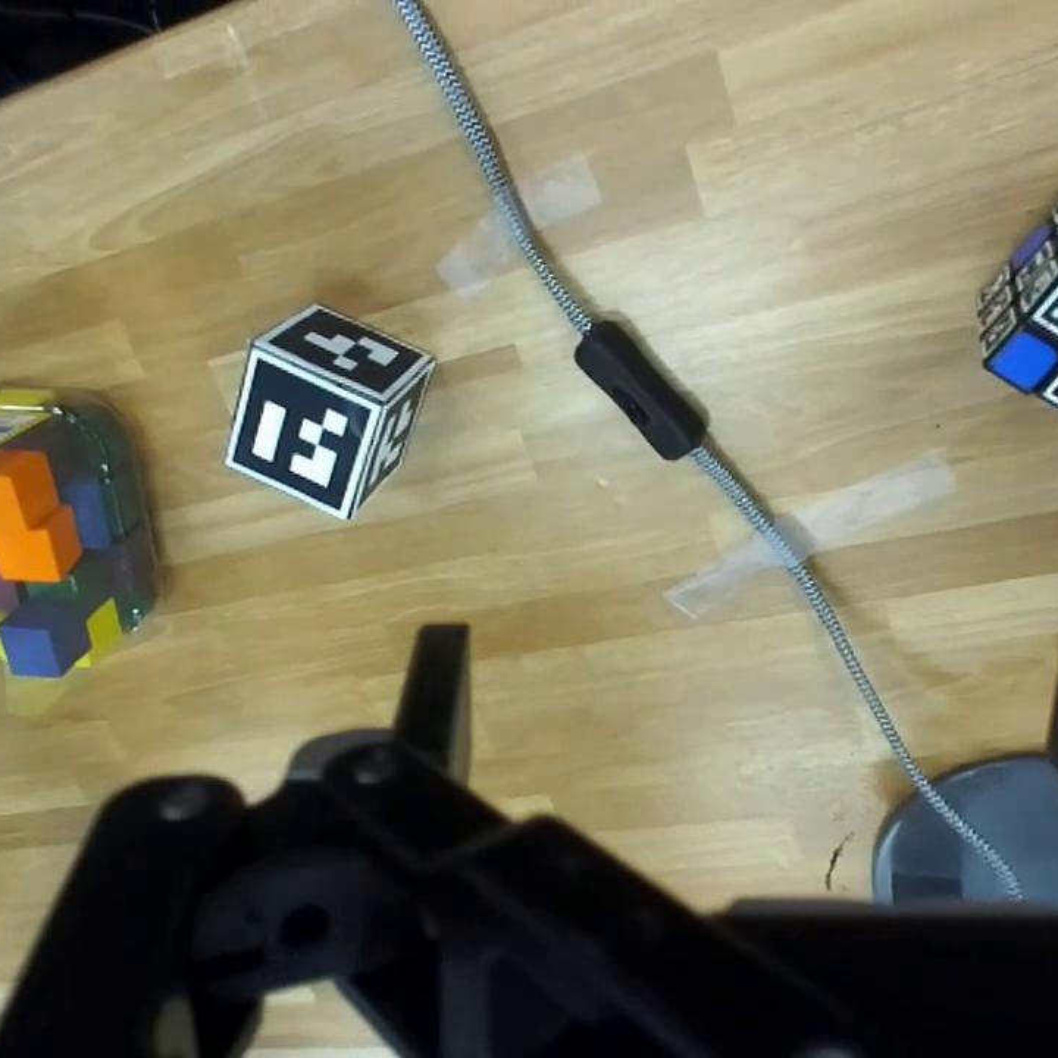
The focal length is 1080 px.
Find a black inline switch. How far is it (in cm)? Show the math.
Pixel: (670, 423)
Edge pixels: (587, 332), (694, 448)
Size in pixels = sqrt((694 - 587)^2 + (448 - 332)^2) = 158 px
True size: about 6.0 cm
Distance from the camera = focal length * true size / size in pixels = 1080 * 6.0 / 158 = 41.0 cm
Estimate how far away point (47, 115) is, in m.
0.434
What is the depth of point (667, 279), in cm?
40.7
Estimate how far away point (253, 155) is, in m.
0.421
